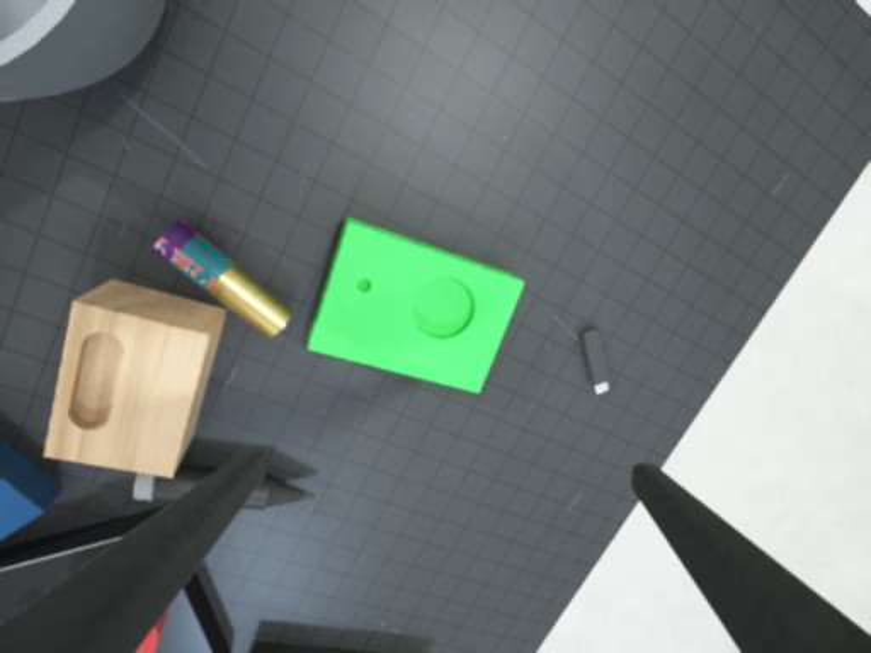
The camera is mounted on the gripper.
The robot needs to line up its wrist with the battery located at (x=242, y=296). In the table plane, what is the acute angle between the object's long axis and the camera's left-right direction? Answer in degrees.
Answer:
45
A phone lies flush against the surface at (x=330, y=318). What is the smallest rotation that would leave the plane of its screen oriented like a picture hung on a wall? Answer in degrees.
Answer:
89
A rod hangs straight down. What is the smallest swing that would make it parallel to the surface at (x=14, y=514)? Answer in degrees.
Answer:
90
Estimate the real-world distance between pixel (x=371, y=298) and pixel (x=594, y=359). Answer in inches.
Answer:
6
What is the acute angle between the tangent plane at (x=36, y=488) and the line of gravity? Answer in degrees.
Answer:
0
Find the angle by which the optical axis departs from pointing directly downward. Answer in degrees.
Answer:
22
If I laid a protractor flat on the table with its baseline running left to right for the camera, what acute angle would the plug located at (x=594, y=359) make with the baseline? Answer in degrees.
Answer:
71
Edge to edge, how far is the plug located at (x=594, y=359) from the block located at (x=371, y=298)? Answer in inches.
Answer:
2
